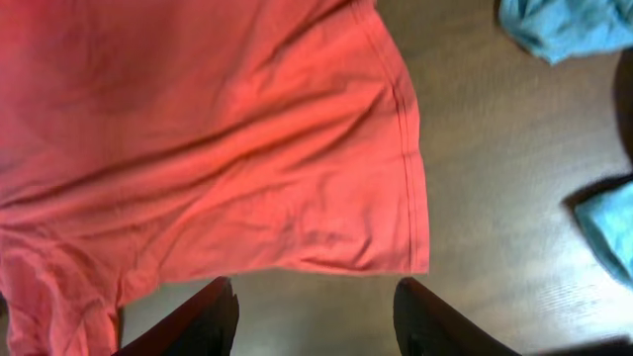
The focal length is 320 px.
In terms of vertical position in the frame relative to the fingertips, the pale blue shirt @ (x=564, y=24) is further up.
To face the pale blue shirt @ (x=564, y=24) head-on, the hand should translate 19.6 centimeters right and 7.7 centimeters up.
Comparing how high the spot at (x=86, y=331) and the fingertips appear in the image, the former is lower.
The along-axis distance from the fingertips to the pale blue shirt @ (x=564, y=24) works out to 20.7 centimeters.
